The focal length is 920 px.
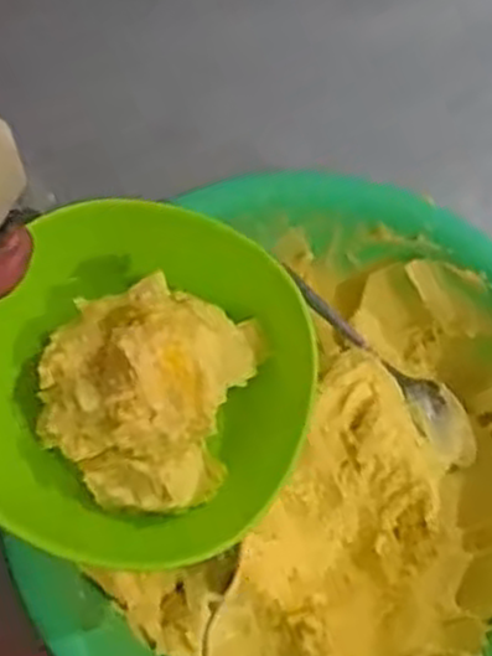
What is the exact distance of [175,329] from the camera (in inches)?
16.60

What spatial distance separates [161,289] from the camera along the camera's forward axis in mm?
421

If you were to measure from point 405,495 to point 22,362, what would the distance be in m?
0.228

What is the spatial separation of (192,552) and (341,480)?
16.3cm

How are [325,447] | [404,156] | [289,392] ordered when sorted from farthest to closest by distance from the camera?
1. [404,156]
2. [325,447]
3. [289,392]

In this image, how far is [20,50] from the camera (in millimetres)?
708

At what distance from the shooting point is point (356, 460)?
52.5 centimetres

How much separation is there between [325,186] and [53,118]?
282 mm

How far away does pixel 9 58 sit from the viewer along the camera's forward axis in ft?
2.324

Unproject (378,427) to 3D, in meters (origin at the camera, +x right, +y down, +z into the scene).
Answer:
(0.075, 0.056, 0.518)

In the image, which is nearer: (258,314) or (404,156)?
(258,314)

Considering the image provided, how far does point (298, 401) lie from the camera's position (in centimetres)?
42.6

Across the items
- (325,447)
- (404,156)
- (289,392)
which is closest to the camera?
(289,392)

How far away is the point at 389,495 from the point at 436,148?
0.290 metres

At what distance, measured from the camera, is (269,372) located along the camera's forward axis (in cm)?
44.5

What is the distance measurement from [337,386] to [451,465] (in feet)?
0.286

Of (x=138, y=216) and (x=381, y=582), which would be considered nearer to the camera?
(x=138, y=216)

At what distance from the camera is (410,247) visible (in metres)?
0.539

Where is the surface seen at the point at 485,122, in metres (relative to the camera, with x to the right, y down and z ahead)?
(0.184, -0.158, 0.694)

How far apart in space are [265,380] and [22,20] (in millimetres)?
409

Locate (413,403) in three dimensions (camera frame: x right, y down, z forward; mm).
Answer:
(99, 45, 541)

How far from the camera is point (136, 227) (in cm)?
43.9

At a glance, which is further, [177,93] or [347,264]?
[177,93]
